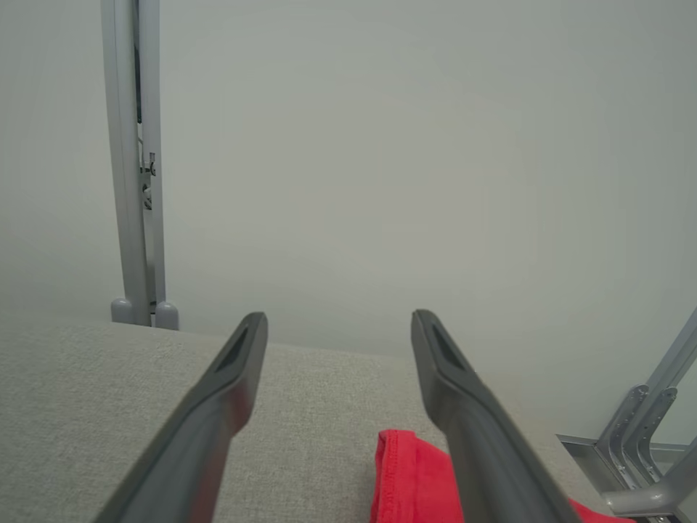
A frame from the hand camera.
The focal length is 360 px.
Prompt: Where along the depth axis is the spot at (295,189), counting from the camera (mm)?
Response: 583 millimeters

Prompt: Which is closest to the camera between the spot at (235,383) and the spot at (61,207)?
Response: The spot at (235,383)

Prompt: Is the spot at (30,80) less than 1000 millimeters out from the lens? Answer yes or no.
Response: Yes

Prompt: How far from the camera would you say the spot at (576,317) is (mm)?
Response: 666 millimeters

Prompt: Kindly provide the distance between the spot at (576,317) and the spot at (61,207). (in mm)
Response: 921 millimeters

